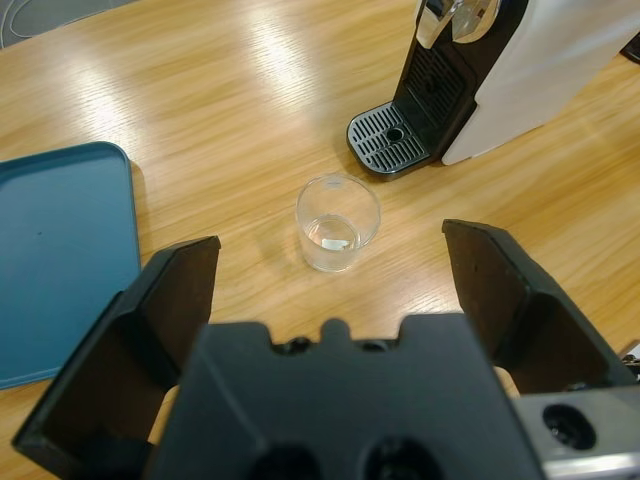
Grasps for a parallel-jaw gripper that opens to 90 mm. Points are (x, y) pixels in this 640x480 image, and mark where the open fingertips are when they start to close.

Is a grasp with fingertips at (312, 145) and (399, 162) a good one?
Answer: No

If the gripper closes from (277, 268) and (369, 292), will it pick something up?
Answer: No

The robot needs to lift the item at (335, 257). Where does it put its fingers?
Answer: [[292, 207], [385, 231]]

